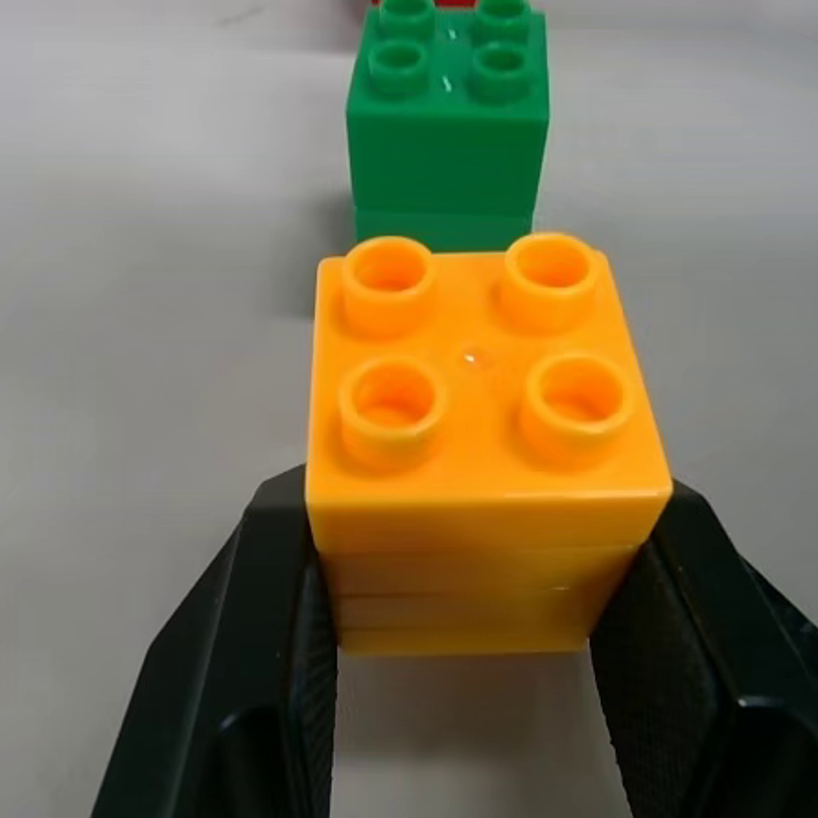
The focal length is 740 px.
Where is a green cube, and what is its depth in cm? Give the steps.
Position in the image: (450, 91)
Edge pixels: (347, 108), (548, 108)
Size in the image = 548 - 347 = 201 px
True size ~ 3.0 cm
Distance from the camera = focal length * true size / size in the image = 740 * 3.0 / 201 = 11.0 cm
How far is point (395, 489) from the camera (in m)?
0.068
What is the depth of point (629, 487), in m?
0.067
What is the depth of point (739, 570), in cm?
6.8
